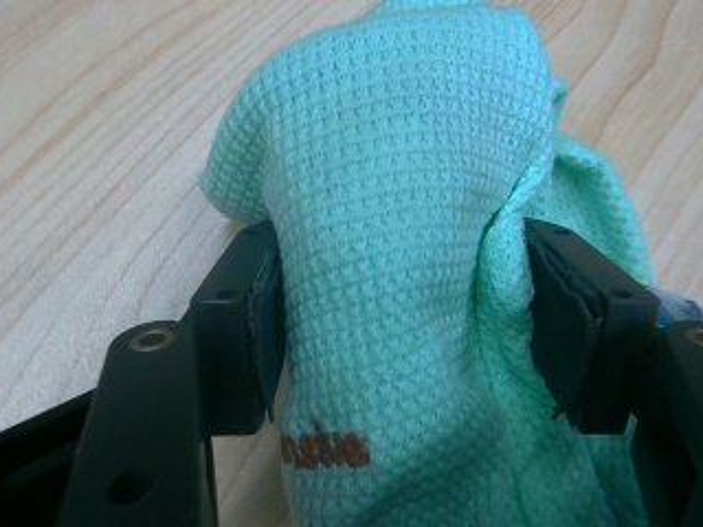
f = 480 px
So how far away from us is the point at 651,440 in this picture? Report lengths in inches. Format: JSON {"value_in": 2.6}
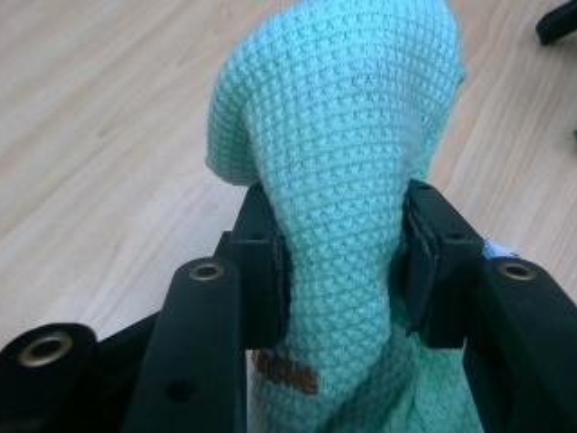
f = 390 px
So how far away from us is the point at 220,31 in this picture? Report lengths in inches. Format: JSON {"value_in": 11.5}
